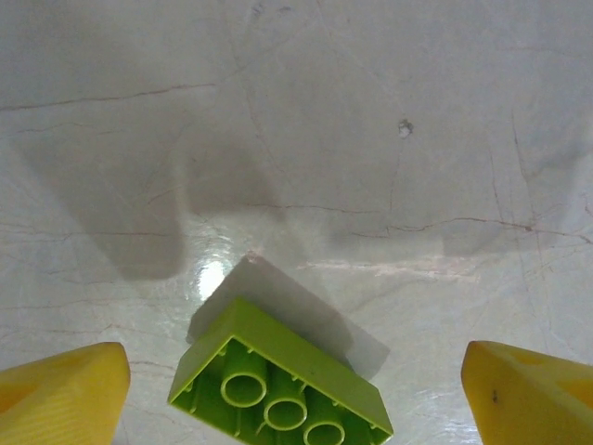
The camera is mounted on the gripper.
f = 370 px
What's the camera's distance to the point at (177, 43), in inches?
The point at (177, 43) sits about 3.6 inches away.
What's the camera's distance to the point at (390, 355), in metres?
I'd estimate 0.132 metres.
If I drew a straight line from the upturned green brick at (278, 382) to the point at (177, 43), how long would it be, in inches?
They're about 3.9 inches apart.
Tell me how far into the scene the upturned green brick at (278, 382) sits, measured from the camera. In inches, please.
The upturned green brick at (278, 382) sits about 4.4 inches away.
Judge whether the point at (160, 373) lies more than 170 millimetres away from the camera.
no
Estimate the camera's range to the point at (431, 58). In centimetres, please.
I'd say 9.8 centimetres.
